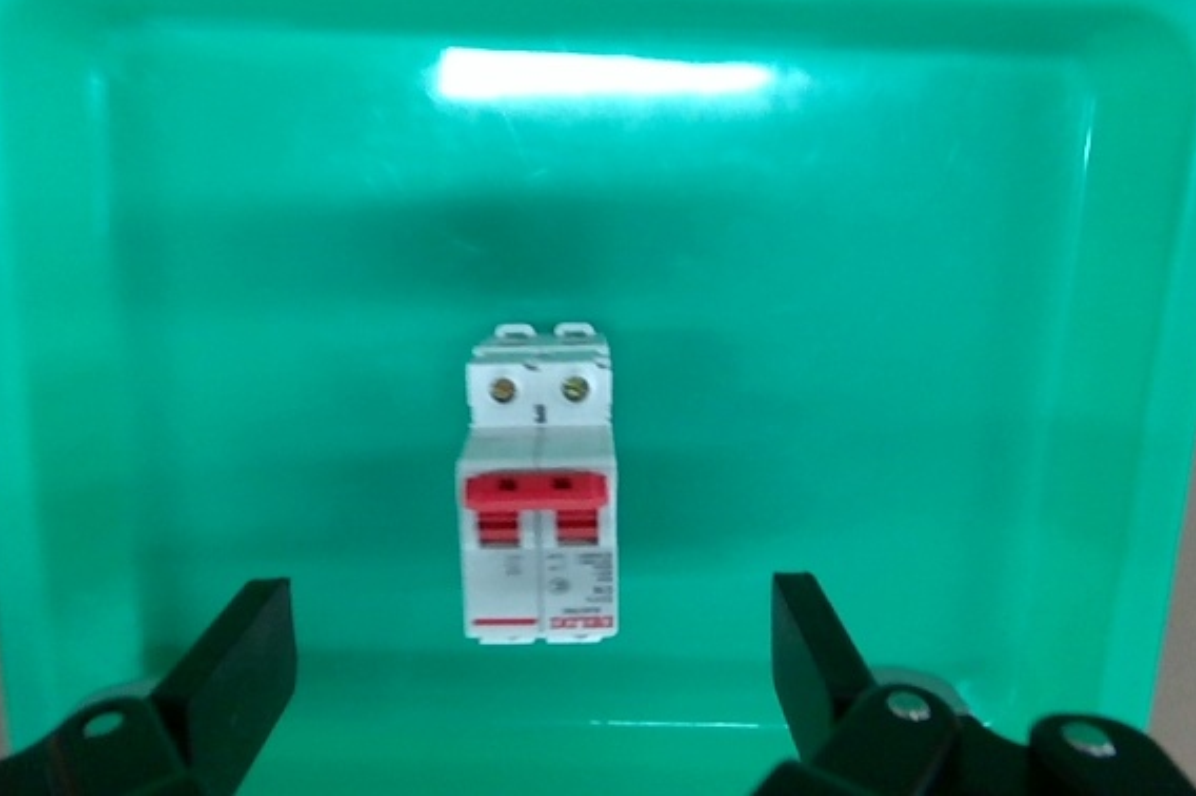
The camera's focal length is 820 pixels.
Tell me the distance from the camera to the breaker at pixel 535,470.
Looks like 18.2 cm.
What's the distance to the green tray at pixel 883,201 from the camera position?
I'd say 23.5 cm.
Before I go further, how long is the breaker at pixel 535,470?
8.2 cm.
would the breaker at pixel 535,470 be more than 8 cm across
No.
